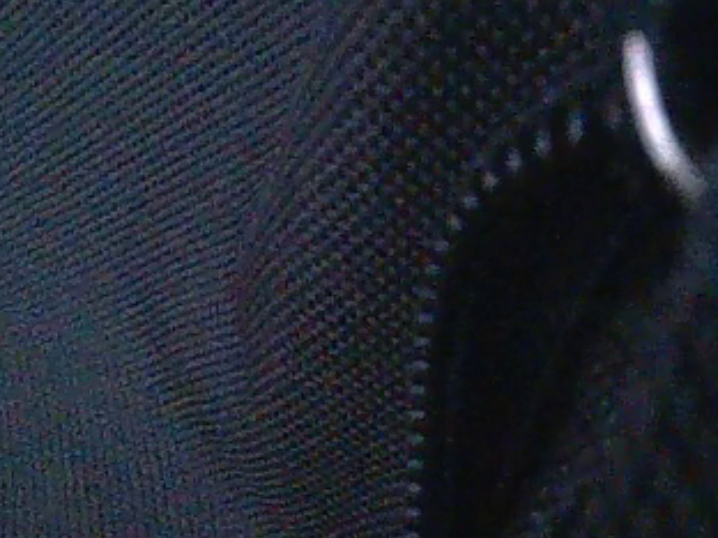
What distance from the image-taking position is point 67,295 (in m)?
0.128

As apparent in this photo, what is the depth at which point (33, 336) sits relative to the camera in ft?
0.433

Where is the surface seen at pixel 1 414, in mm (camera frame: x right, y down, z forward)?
(-53, 22, 136)

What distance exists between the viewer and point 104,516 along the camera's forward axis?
5.05 inches

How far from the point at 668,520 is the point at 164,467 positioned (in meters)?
0.090

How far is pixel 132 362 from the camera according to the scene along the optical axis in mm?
125

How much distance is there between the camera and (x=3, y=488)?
13.5cm

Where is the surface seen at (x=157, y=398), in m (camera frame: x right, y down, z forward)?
(-0.027, 0.018, 0.123)

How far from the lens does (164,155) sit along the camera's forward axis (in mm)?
115

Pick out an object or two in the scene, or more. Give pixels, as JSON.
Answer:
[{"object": "zip", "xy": [426, 442]}]

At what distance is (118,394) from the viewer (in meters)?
0.127

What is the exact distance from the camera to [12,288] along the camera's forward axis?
0.131m
